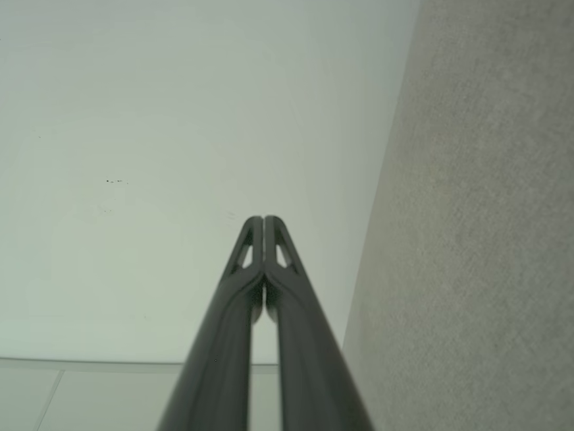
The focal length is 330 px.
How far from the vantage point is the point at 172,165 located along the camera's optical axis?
1.940 ft

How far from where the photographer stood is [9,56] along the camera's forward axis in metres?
0.49

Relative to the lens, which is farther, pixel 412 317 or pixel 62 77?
pixel 62 77

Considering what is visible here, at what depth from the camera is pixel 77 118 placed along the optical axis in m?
0.54

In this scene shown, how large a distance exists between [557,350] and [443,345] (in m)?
0.10

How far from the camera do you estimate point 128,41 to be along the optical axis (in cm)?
50.3

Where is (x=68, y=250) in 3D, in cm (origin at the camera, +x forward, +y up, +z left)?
(65.9, -7.6, 47.6)

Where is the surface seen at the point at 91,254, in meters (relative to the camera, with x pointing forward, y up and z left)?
(0.669, -0.085, 0.429)

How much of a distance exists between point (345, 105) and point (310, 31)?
13.4cm

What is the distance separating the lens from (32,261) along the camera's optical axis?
666 mm

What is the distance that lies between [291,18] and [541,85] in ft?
1.43

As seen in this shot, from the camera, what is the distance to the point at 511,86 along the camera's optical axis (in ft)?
0.59

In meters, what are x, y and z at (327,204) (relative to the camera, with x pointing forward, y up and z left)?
(0.647, 0.022, -0.079)

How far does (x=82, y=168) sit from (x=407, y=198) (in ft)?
1.89

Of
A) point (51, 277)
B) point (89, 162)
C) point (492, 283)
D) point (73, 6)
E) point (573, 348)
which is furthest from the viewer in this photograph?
point (51, 277)

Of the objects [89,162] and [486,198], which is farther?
[89,162]

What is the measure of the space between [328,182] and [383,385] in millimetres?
361

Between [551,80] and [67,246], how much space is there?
0.79 m

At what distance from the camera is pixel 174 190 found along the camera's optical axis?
0.61 m

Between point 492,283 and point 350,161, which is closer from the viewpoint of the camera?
point 492,283

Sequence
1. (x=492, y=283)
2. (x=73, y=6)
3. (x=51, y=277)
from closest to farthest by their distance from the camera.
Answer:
1. (x=492, y=283)
2. (x=73, y=6)
3. (x=51, y=277)

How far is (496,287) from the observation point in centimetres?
19.6

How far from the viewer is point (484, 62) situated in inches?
7.93
